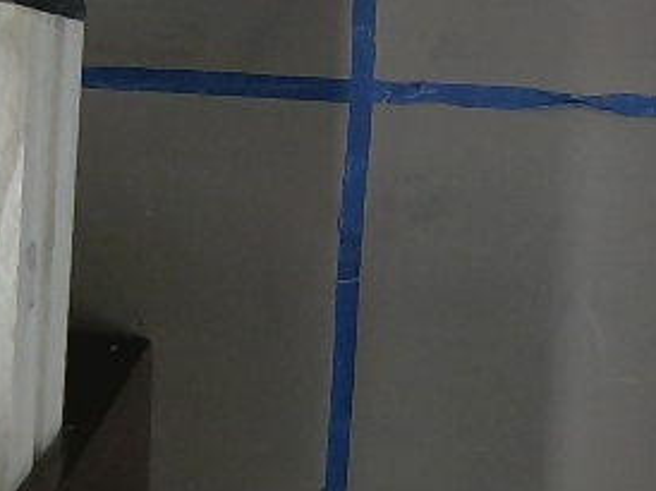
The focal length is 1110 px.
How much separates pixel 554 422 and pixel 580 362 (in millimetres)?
30

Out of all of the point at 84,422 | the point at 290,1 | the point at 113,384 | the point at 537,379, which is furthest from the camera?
the point at 537,379

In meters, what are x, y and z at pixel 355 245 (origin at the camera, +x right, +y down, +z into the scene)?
(0.012, 0.000, 0.490)

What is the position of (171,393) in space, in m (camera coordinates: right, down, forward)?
(-0.071, 0.067, 0.506)

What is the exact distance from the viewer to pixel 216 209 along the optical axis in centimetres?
48.8

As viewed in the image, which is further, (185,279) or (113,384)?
(185,279)

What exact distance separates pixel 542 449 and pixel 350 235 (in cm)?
13.2

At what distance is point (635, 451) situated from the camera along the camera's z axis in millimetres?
508

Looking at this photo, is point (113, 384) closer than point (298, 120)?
Yes

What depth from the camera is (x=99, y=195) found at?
0.49 meters

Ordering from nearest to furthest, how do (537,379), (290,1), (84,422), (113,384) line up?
(84,422)
(113,384)
(290,1)
(537,379)

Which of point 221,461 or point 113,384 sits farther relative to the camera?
point 221,461

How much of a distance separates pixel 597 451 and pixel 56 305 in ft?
0.88

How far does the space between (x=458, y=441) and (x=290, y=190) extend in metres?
0.14

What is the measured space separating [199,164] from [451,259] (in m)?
0.12

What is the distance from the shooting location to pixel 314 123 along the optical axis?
48.0 centimetres

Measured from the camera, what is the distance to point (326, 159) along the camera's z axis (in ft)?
1.58

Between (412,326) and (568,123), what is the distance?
11.2 centimetres

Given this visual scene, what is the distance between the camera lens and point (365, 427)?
50.7 cm

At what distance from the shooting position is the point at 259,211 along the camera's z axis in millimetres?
488

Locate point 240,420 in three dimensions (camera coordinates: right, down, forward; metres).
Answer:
(-0.040, 0.079, 0.507)

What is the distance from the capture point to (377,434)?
1.666 feet

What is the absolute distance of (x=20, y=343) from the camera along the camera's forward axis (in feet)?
1.06
